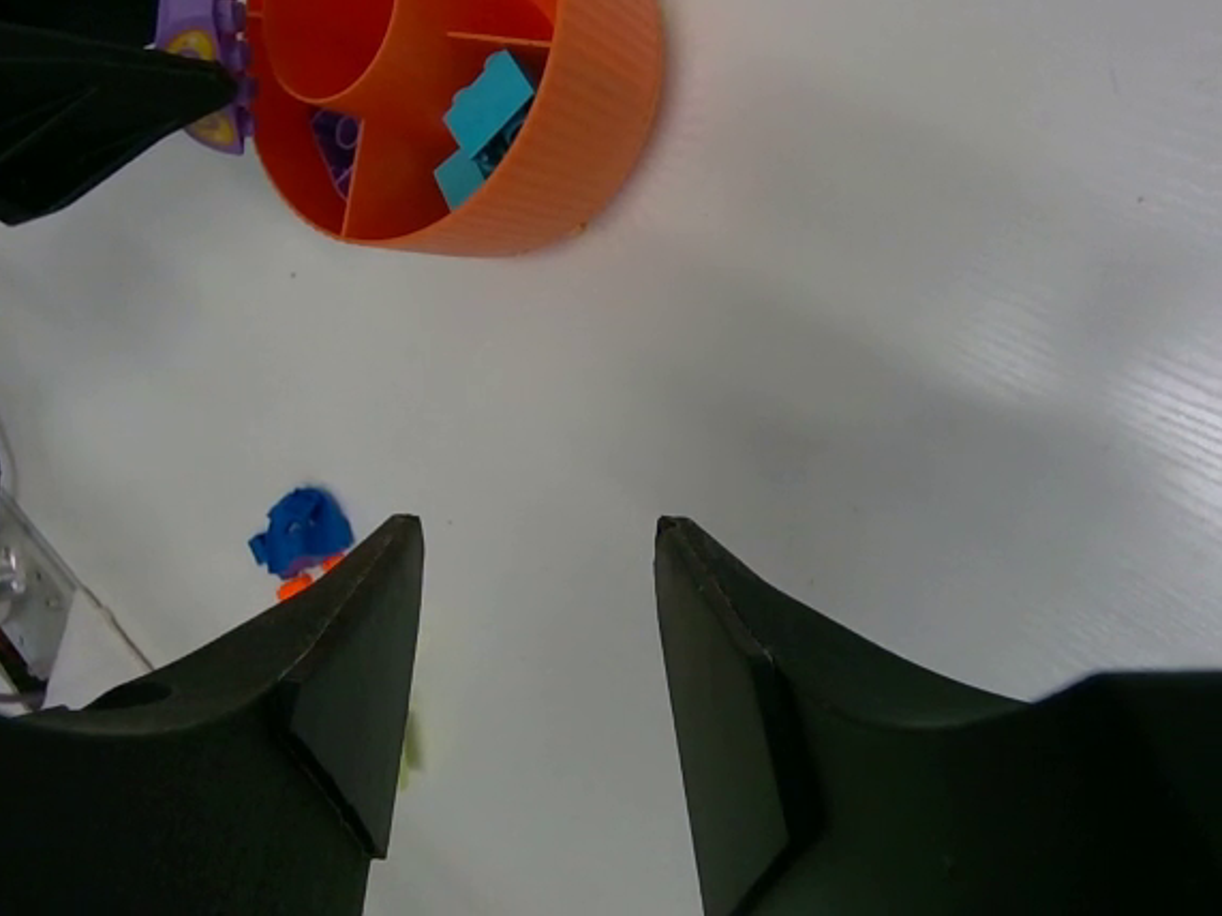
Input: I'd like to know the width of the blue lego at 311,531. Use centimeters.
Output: 4.0
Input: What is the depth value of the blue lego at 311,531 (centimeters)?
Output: 43.8
